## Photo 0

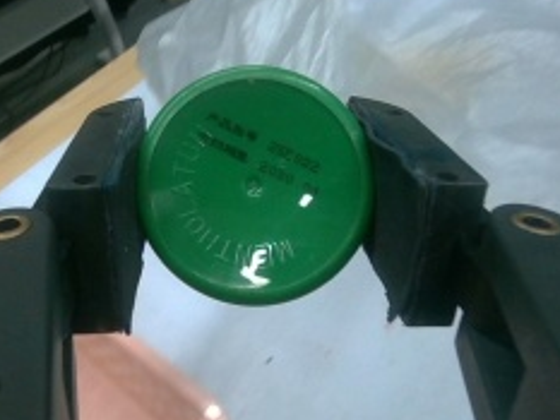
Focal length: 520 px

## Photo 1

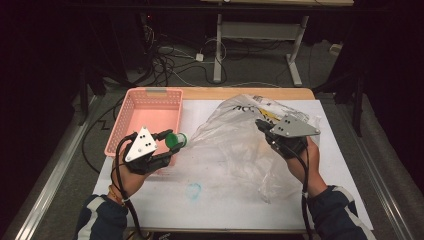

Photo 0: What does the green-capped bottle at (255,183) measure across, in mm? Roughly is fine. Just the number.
43
